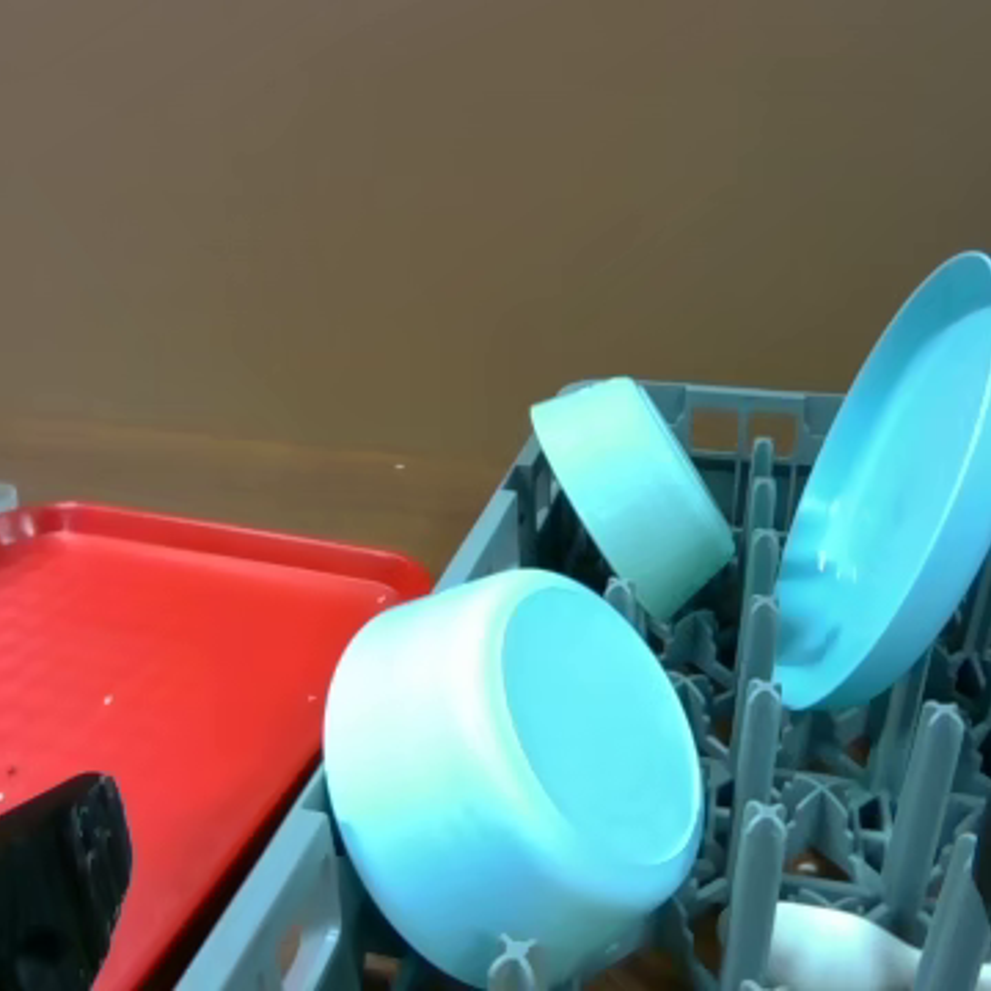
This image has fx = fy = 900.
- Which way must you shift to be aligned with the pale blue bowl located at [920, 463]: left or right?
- right
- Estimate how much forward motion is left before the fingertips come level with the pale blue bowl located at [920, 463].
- 274 millimetres
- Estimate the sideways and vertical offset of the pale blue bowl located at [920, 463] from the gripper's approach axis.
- right by 152 millimetres, down by 73 millimetres
